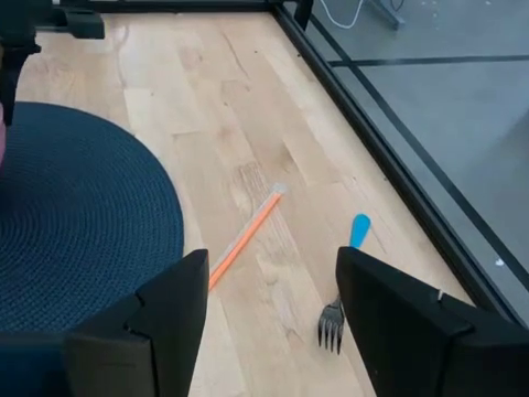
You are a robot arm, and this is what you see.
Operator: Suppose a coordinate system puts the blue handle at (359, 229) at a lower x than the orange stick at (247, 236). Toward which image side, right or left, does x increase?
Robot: Left
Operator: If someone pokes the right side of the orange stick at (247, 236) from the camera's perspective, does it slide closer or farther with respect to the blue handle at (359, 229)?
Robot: Farther
